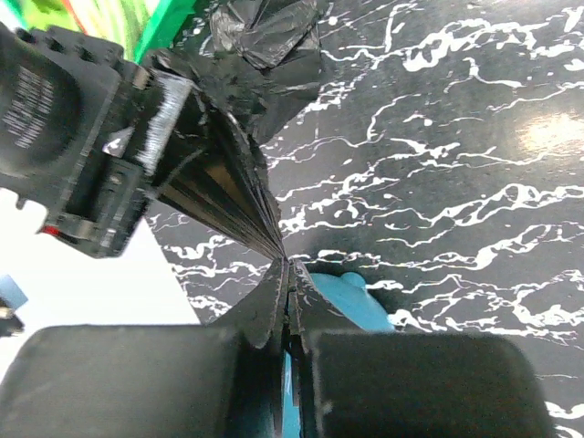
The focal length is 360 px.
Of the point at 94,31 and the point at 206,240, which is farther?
the point at 206,240

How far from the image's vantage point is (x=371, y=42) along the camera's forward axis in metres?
0.340

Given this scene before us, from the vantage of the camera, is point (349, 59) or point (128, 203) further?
point (349, 59)

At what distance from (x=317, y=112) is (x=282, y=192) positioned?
118 millimetres

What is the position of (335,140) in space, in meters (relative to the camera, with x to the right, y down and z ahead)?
(0.048, -0.092, 0.403)

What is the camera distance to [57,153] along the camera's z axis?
6.23 inches

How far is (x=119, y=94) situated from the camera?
0.536 ft

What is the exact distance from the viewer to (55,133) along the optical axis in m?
0.152

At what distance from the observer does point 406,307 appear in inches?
18.03

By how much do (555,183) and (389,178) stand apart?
15.2cm

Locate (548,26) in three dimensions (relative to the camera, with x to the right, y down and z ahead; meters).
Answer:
(0.201, -0.153, 0.277)

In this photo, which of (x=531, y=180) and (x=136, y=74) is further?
(x=531, y=180)

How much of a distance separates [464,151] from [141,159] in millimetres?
297

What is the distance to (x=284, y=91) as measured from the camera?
0.375 m

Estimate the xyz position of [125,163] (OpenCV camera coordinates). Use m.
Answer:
(-0.082, -0.029, 0.173)

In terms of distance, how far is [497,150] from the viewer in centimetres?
33.1

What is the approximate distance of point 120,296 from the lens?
59.1cm

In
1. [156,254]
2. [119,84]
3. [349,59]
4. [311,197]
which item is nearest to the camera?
[119,84]

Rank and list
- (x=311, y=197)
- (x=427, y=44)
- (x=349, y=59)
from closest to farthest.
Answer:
(x=427, y=44)
(x=349, y=59)
(x=311, y=197)

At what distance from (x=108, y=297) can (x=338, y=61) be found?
0.496m

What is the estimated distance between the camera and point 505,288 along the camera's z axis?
386 millimetres

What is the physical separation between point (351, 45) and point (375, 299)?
11.86 inches

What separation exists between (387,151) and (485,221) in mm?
124
